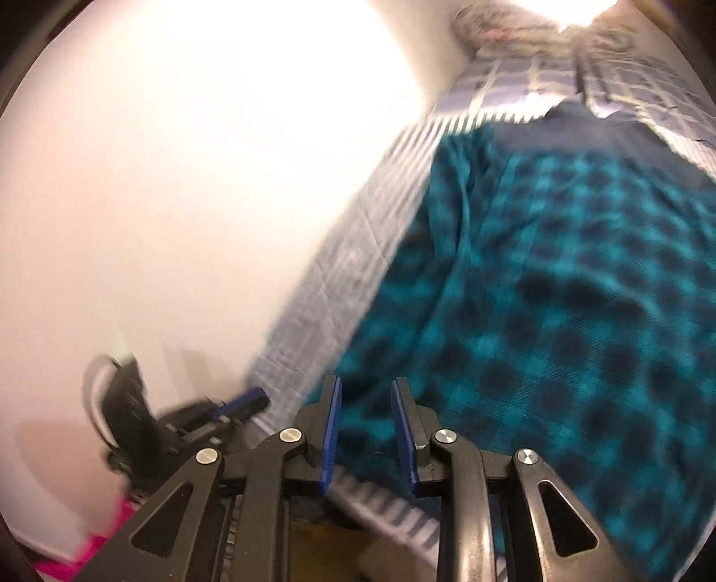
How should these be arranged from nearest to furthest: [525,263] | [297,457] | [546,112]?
1. [297,457]
2. [525,263]
3. [546,112]

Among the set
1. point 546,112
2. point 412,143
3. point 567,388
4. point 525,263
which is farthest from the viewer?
point 412,143

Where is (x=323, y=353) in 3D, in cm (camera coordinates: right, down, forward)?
(-5.6, 7.5, 42.6)

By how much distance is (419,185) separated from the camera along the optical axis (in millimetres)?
460

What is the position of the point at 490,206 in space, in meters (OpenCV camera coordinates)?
(0.180, -0.135, 0.330)

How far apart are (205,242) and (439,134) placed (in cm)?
51.7

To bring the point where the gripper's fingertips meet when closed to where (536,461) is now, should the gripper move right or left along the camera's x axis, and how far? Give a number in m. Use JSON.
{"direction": "right", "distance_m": 0.055}

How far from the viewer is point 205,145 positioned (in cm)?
33.8

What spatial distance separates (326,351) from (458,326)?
0.733 feet

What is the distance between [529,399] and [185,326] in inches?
18.71

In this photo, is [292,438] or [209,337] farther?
[209,337]

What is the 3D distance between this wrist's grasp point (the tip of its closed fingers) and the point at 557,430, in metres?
0.175

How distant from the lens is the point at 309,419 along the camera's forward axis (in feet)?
0.299

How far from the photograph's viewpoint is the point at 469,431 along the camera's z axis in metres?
0.213

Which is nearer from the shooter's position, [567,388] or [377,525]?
[567,388]

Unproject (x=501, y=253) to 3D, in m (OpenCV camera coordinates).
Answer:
(0.165, -0.060, 0.284)

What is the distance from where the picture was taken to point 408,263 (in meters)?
0.352

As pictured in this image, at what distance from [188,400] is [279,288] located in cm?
27.7

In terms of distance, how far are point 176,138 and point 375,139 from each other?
0.449 m

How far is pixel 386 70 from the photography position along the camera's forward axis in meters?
0.540

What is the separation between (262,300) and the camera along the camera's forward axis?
1.589 ft

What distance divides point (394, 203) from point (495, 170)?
0.195 meters

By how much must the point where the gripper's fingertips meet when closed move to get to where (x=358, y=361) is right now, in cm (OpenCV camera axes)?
(-0.1, 3.0, 19.4)

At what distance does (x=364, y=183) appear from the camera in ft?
1.852

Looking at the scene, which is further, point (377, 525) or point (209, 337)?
point (209, 337)

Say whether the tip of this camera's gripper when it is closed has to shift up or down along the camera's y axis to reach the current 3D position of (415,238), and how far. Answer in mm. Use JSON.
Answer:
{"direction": "up", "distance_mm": 127}

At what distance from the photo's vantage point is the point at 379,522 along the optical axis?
0.861ft
